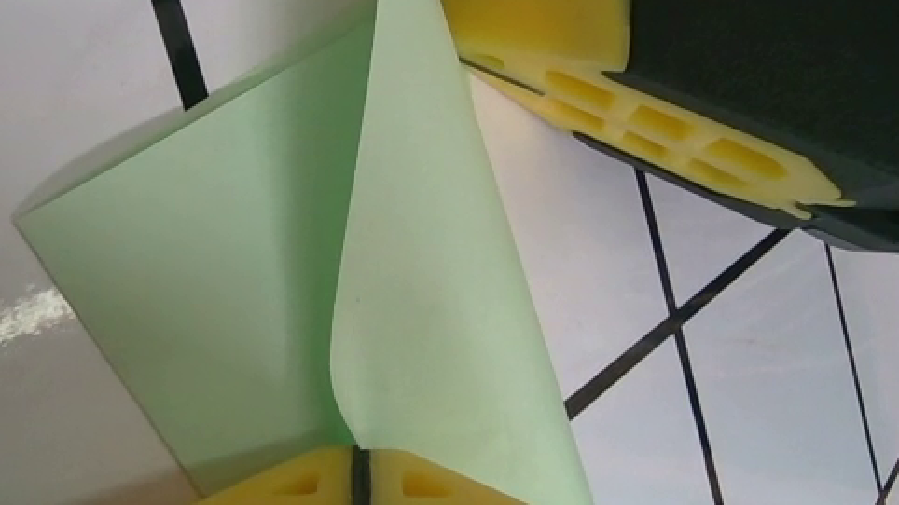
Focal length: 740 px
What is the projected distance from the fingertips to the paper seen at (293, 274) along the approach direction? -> 1.5cm
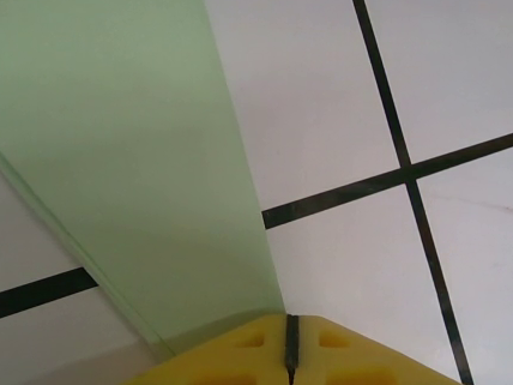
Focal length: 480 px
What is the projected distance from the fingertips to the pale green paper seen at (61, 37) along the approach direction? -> 1.7cm
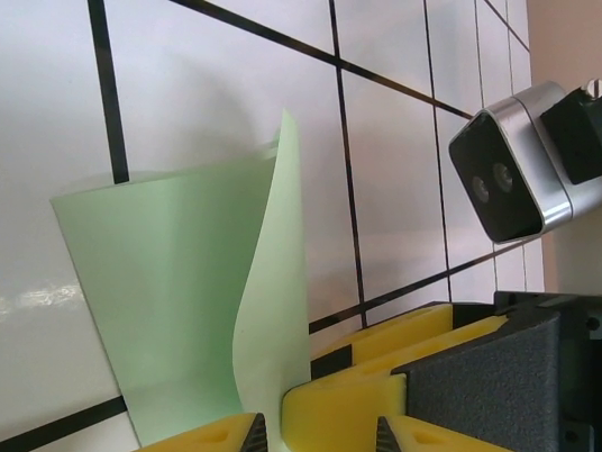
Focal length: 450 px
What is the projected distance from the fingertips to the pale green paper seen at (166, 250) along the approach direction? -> 3.4cm
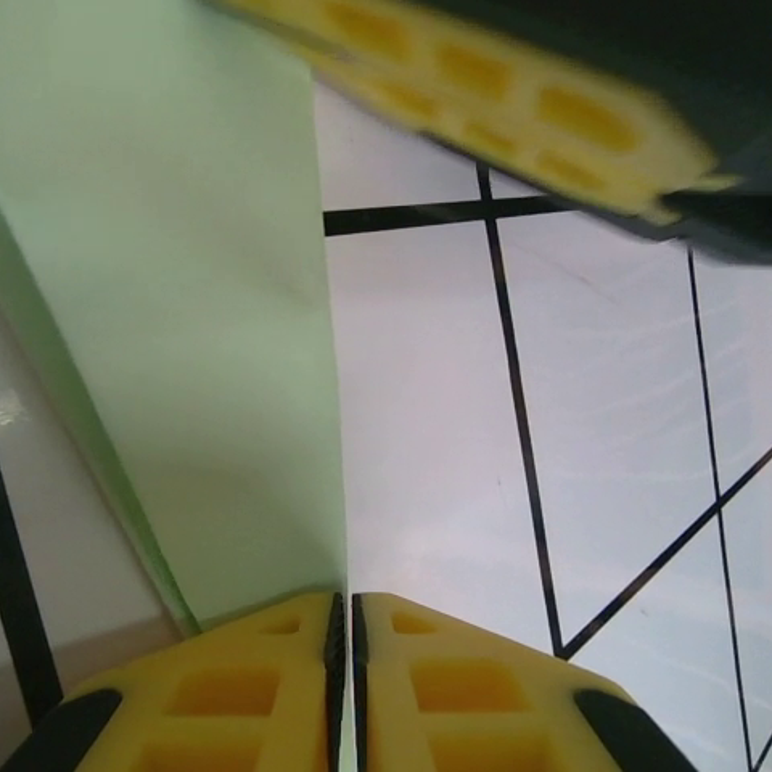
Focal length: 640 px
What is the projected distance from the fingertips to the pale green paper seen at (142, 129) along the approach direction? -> 1.9cm
